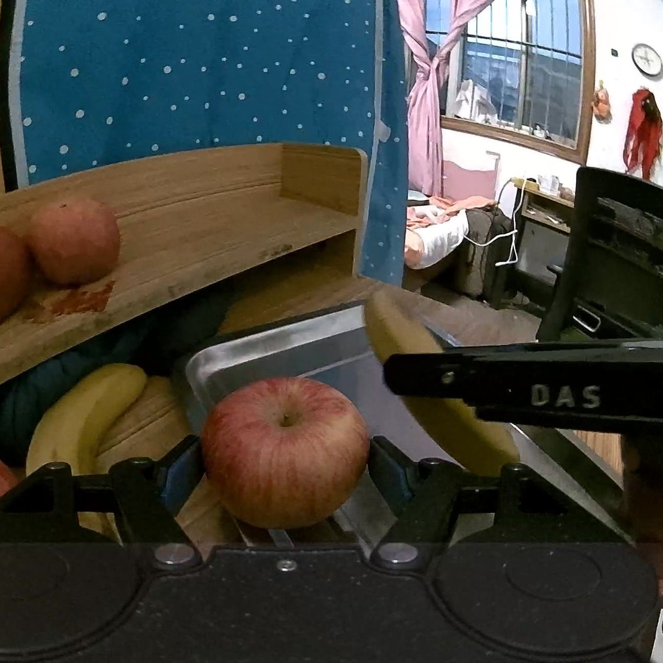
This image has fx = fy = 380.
[request] relative to the banana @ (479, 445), is the metal tray @ (326, 346) left or right in the picture?
[reply] left
[request] To get to the red apple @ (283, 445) in this view, which way must the banana slide, left or right?
[reply] left
[request] Against the metal tray @ (326, 346), is the banana nearer to or farther from the camera? Reply closer or farther.
[reply] closer
[request] Quick check: is the red apple less than 5 centimeters wide?
[reply] no
[request] The metal tray @ (326, 346) stays put; to reach it, must the red apple move farther from the camera or closer to it?
[reply] farther
